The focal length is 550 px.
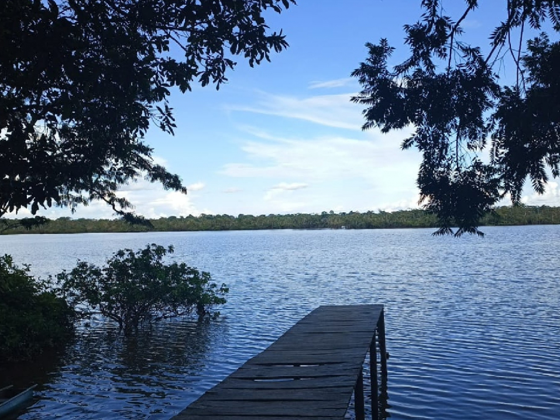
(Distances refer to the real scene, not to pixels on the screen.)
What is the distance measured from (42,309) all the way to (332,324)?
905 cm

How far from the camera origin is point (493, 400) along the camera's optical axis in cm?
1091

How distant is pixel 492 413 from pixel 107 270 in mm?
13891

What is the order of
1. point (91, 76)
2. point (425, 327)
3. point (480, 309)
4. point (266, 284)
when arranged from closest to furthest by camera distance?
point (91, 76), point (425, 327), point (480, 309), point (266, 284)

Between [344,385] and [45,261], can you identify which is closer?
[344,385]

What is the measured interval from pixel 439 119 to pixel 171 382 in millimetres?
8556

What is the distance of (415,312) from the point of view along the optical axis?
2220 cm

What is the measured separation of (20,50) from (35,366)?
9477mm

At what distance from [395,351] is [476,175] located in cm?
758

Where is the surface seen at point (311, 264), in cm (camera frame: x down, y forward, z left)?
(498, 5012, -287)

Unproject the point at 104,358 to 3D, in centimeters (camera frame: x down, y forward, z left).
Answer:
(426, 1573, 504)

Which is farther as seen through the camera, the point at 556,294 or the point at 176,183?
the point at 556,294

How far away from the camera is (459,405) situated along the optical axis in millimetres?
10679

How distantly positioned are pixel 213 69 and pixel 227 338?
10201 mm

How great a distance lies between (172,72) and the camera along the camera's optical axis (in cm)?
1017

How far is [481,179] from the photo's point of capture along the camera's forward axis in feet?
31.0

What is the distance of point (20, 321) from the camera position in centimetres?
1482

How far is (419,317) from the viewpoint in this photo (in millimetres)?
20899

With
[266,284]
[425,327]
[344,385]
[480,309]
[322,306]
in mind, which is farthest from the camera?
[266,284]

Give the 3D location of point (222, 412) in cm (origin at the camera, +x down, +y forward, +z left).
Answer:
(233, 633, 67)

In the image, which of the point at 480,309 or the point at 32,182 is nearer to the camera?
the point at 32,182

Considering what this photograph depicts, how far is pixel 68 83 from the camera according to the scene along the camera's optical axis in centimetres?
1013

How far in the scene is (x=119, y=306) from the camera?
20096 millimetres
